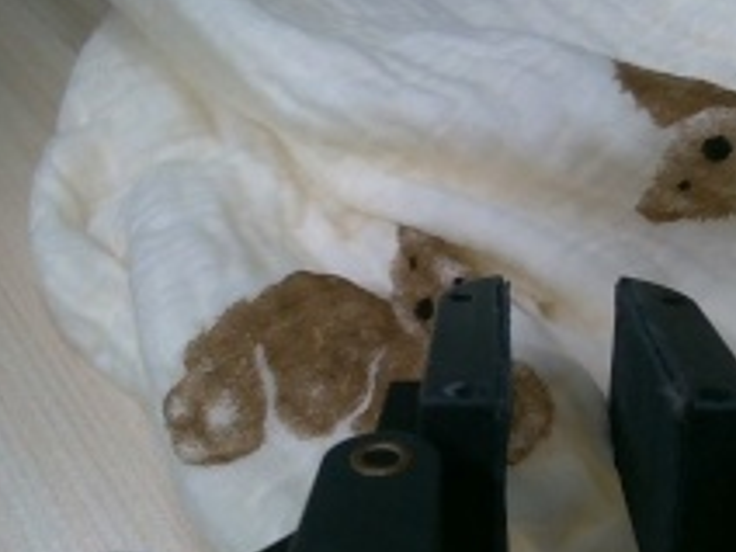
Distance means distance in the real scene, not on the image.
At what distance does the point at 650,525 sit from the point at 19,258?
164 millimetres

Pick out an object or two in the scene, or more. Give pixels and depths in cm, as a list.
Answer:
- cloth (480, 92): 14.6 cm

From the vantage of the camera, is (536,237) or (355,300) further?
(536,237)

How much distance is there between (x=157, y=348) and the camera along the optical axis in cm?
14.1

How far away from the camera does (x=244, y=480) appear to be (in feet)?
0.37

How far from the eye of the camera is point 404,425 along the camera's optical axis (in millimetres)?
81

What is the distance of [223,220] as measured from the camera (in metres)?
0.16

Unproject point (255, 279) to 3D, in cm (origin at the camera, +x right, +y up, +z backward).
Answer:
(-1.9, -0.1, -13.8)

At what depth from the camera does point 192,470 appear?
12.3 cm

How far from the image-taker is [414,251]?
6.04 inches

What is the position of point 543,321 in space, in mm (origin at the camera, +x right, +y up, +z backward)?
(33, -9, -139)

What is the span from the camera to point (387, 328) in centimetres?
11.7

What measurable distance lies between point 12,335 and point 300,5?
103 millimetres

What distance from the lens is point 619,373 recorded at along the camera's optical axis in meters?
0.10

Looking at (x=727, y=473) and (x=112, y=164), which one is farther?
(x=112, y=164)

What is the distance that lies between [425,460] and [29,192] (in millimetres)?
166

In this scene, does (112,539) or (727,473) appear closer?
(727,473)

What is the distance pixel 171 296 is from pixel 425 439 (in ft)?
0.28
